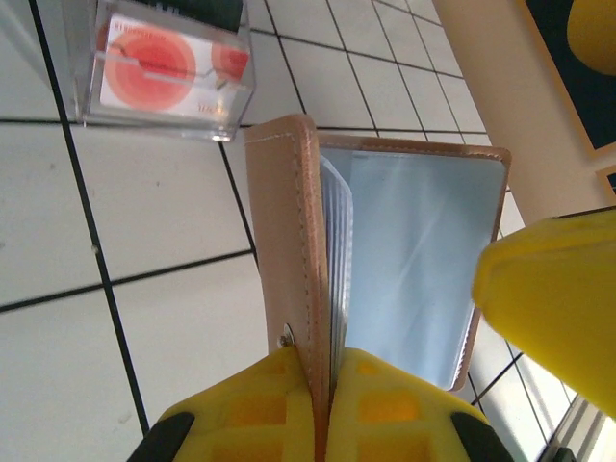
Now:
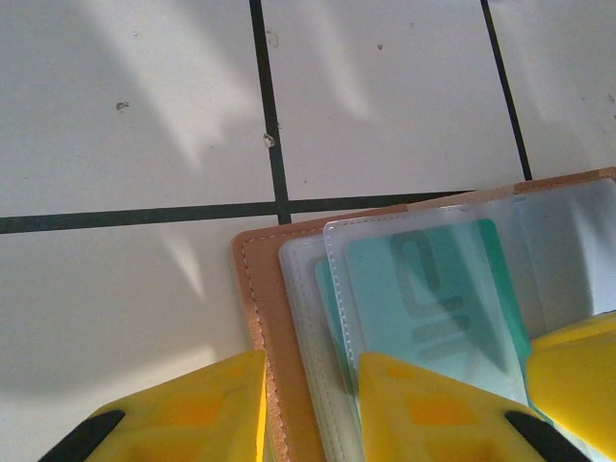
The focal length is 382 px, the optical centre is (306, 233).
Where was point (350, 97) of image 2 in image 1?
[141, 216]
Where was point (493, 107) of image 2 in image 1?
[228, 207]
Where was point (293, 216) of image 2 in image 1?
[113, 288]
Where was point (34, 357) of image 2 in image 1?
out of view
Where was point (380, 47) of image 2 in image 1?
[158, 184]
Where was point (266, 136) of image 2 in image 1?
[92, 246]
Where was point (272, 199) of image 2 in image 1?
[100, 281]
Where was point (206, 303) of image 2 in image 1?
[67, 342]
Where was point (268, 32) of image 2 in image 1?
[87, 187]
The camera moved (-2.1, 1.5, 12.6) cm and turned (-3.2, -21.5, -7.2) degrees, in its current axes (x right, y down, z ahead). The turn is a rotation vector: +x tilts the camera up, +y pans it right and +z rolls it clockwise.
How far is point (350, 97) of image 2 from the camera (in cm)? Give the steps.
Same point in image 1: (141, 216)
Lens distortion: small
With the camera's turn undone = (141, 216) rotated by (3.2, 21.5, 7.2) degrees = (297, 186)
Shift in y = 186 - 97 = 89 px
Pixels from centre = 186 - 233 = -47 px
Depth = (focal length * move down - pixels from centre * move ahead) / shift = (382 * 1.5 - (-47) * 12.6) / 89 = (573 - (-592.2)) / 89 = 1165.2 / 89 = 13.1 cm
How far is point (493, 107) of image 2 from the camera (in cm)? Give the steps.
Same point in image 1: (228, 207)
Lens distortion: small
With the camera's turn undone = (228, 207) rotated by (3.2, 21.5, 7.2) degrees = (378, 185)
Shift in x = 378 - 493 = -115 px
Pixels from centre = 378 - 306 = 72 px
Depth = (focal length * move right - pixels from centre * move ahead) / shift = (382 * (-2.1) - 72 * 12.6) / (-115) = (-802.2 - 907.2) / (-115) = -1709.4 / (-115) = 14.9 cm
